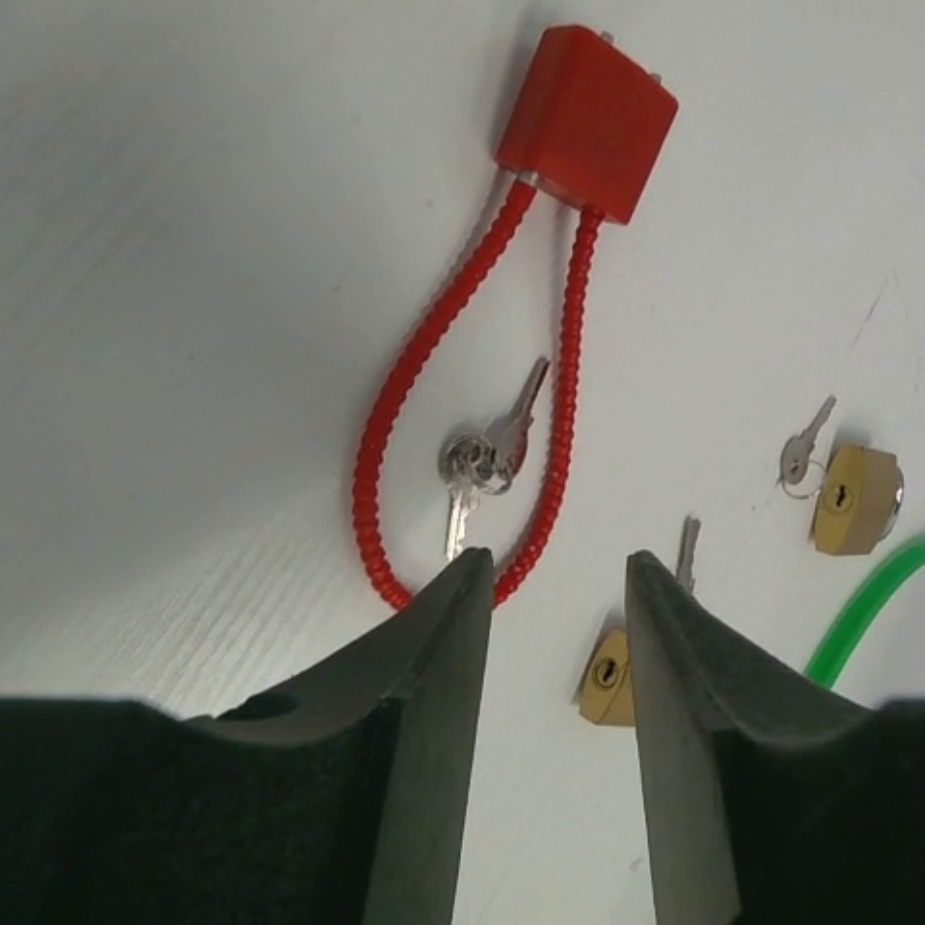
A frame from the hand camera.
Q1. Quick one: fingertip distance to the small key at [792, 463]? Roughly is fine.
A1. Around 17 cm.

